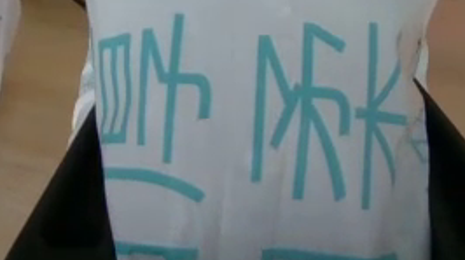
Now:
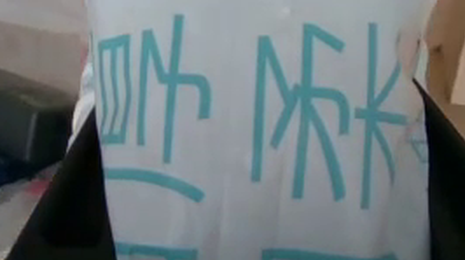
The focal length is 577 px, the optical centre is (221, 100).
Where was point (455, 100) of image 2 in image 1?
hidden
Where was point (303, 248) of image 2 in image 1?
moved
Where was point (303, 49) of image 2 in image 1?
moved
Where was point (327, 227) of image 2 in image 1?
moved
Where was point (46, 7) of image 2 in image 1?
out of view
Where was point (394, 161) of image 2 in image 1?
on the gripper
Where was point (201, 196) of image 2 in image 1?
moved
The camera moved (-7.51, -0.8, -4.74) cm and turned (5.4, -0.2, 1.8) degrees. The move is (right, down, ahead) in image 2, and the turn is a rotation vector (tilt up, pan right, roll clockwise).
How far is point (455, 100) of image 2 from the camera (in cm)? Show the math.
Match in image 1: hidden, so can't triangulate
Estimated depth ≈ 43.7 cm
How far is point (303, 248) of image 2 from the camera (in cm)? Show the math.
Match in image 1: it moved, so can't triangulate
Estimated depth ≈ 7.6 cm
